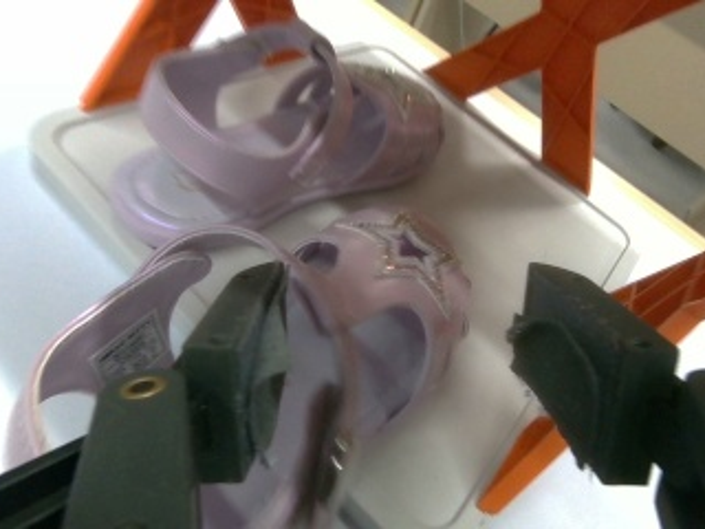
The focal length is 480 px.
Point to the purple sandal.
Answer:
(335, 331)

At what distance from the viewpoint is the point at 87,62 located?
255 millimetres

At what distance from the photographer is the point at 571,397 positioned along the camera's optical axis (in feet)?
0.270

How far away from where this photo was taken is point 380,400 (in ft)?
0.538

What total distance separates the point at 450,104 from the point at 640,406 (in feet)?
0.991

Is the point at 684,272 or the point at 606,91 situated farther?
the point at 606,91

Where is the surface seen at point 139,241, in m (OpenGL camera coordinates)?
(-0.082, 0.009, -0.186)

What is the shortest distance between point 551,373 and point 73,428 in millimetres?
134

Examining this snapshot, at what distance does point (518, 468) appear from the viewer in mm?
158

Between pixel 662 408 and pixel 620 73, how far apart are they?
6.906ft

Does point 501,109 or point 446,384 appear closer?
point 446,384

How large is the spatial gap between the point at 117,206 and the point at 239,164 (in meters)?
0.056

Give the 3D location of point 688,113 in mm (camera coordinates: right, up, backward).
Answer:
(1214, 545, -1695)

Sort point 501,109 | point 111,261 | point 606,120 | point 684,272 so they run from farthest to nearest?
point 606,120, point 501,109, point 111,261, point 684,272

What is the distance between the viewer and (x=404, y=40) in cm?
39.4

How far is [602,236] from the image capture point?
0.300 metres

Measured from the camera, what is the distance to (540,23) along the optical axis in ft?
0.954

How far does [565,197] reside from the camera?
0.315 m
